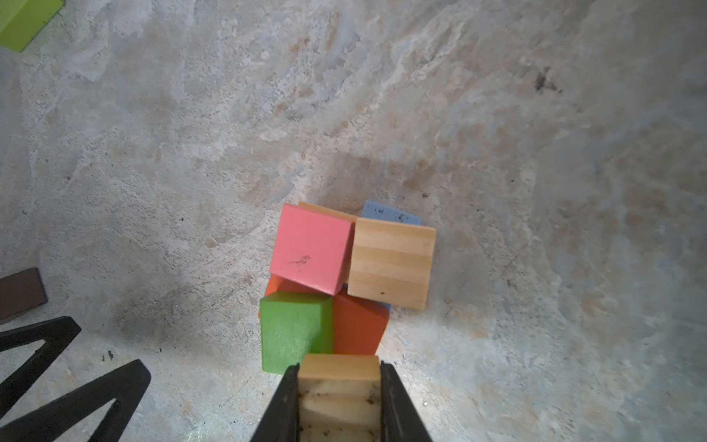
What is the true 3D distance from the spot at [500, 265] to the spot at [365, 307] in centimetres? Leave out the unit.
7.3
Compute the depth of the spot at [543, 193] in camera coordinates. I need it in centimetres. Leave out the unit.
11.9
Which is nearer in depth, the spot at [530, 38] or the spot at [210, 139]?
spot at [530, 38]
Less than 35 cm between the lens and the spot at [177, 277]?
Yes.
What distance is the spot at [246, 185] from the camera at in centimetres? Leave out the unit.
15.7
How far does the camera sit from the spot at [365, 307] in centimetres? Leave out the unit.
11.2
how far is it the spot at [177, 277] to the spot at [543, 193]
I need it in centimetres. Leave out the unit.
22.4
